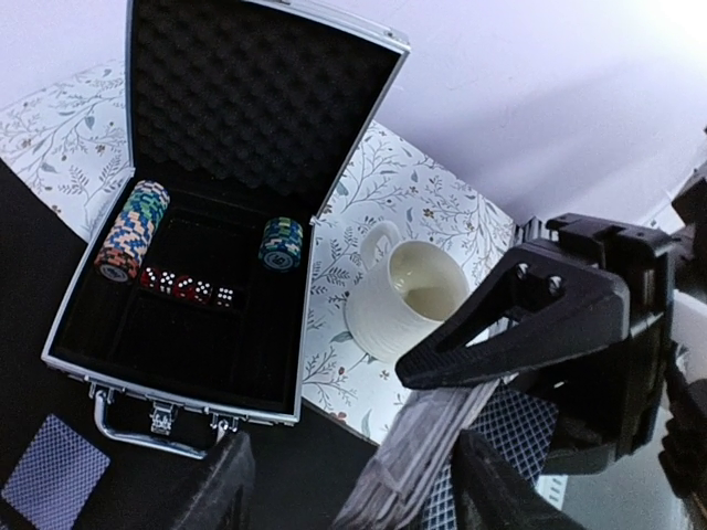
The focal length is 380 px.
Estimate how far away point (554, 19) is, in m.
0.439
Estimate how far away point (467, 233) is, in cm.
54.4
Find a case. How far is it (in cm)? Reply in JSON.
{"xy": [254, 96], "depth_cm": 28.0}
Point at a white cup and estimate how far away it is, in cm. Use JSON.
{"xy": [393, 320], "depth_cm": 31.6}
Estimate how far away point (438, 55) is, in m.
0.554
